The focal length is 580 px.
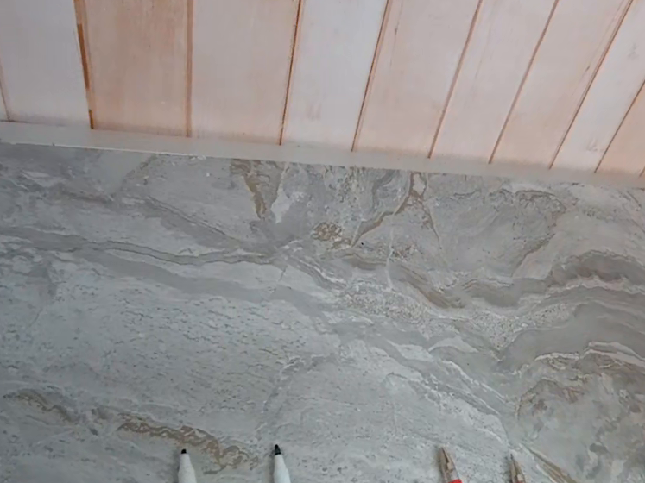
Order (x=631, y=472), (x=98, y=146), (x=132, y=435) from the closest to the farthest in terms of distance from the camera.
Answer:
(x=132, y=435) < (x=631, y=472) < (x=98, y=146)

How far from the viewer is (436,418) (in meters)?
0.36

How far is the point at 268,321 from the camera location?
39.2cm

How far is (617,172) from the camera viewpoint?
2.084ft

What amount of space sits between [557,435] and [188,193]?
30.4 centimetres

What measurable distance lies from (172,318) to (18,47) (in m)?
0.21

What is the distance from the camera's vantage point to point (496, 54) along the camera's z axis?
51.8cm

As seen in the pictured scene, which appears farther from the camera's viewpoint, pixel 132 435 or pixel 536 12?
pixel 536 12

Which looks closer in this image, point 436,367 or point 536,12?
point 436,367

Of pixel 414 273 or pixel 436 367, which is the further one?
pixel 414 273

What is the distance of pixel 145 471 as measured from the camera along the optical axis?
12.48 inches

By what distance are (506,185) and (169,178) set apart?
0.29 m

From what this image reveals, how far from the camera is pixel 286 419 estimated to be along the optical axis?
347 mm

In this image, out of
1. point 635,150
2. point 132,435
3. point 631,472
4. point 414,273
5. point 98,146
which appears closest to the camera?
point 132,435

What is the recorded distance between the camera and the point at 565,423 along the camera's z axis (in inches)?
14.68

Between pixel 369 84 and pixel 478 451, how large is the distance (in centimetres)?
30.6

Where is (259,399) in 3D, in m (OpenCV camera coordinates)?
(-0.034, 0.088, 0.353)

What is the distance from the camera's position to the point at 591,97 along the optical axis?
566mm

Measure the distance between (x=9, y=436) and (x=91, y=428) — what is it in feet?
0.11

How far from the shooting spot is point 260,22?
0.47m

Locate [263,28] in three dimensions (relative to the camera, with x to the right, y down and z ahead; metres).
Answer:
(-0.035, -0.143, 0.477)

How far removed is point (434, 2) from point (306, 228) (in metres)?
0.20

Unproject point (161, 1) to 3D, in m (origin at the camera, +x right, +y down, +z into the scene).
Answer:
(-0.099, -0.147, 0.456)
